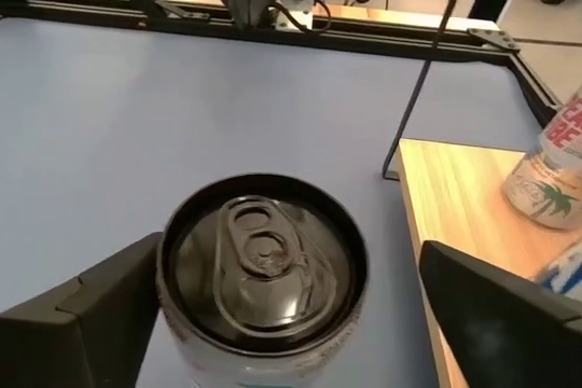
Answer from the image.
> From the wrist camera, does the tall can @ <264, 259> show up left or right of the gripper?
left
